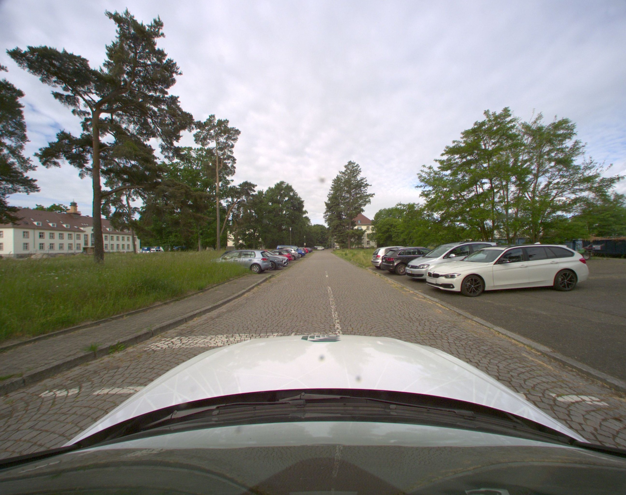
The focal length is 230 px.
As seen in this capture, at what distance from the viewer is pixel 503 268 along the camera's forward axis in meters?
6.99

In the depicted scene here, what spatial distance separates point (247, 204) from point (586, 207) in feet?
194

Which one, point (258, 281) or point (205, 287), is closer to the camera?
point (205, 287)

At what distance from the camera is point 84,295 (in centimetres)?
528

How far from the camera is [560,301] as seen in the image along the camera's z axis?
5960 millimetres

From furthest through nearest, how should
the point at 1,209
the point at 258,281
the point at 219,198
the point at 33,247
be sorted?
1. the point at 33,247
2. the point at 1,209
3. the point at 219,198
4. the point at 258,281

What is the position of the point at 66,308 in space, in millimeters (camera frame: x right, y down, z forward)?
(-5105, 1257, 4770)

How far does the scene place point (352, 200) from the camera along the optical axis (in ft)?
258

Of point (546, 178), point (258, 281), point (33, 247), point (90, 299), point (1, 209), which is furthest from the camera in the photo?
point (33, 247)

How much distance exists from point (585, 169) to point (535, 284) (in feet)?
50.0

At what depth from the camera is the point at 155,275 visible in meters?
6.88

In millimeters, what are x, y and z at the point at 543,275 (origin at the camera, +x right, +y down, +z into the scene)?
(6781, 867, 7020)

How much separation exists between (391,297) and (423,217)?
43.6 feet

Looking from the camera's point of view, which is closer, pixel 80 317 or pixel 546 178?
pixel 80 317

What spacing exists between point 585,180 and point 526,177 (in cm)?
302

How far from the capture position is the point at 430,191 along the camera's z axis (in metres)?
17.6

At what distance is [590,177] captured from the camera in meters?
14.9

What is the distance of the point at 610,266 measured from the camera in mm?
11323

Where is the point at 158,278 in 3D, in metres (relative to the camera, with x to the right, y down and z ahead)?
(-4.71, 0.95, 6.91)

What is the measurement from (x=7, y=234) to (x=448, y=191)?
120692 millimetres

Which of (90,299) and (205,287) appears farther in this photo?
(205,287)

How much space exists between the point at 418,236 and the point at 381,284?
11.2 m

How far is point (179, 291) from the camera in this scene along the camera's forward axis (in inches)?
279
